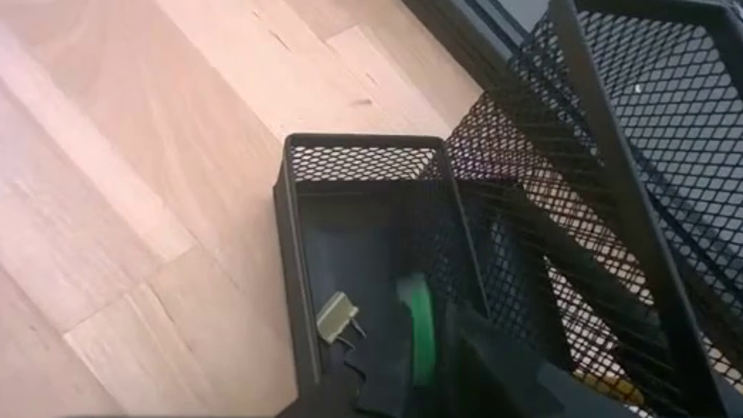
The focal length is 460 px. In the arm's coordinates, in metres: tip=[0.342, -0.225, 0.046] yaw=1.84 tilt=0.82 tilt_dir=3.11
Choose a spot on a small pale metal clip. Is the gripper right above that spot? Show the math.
Small pale metal clip: at (337, 319)
Spot straight below the gripper: (369, 366)
Offset right in the image ≈ -0.014 m
Offset up in the image ≈ 0.013 m
Image right, in the arm's axes = (cos(yaw), sin(yaw)) = (cos(1.84), sin(1.84)) = (-0.266, 0.964)
Image up, in the arm's axes = (-sin(yaw), cos(yaw)) = (-0.964, -0.266)
Move = offset right × image right + offset up × image up = -0.014 × (-0.266, 0.964) + 0.013 × (-0.964, -0.266) = (-0.009, -0.017) m
Target = tip + move = (0.342, -0.225) + (-0.009, -0.017) = (0.333, -0.242) m
Length of the move = √((-0.009)² + (-0.017)²) = 0.019 m
Lined up (within 0.02 m)? 0.019 < 0.02, so yes
